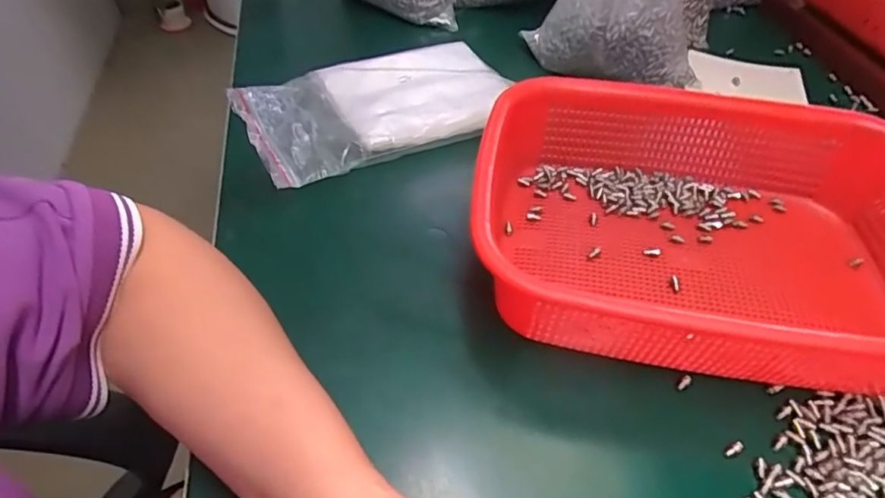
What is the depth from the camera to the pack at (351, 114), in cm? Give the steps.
Edges: (249, 142), (511, 82)
True size across the view ≈ 24.0 cm
Size in pixels = √((511 - 249)² + (142 - 82)²) = 269 px
Focal length ≈ 540 px
Depth = focal length · true size / size in pixels = 540 · 24.0 / 269 = 48.2 cm
